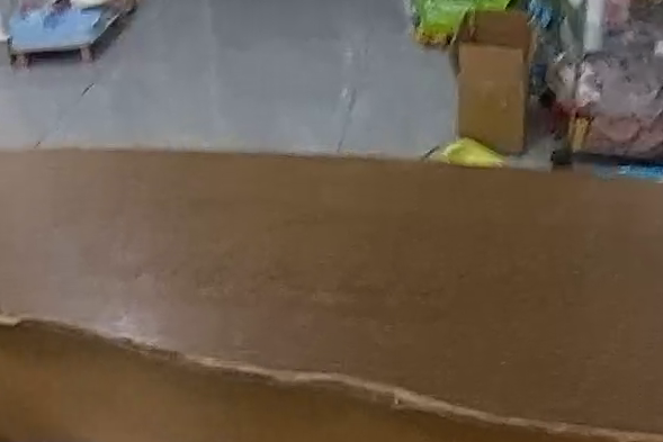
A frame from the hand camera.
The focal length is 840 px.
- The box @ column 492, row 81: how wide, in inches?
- About 6.3 inches
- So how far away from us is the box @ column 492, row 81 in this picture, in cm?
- About 180.3 centimeters
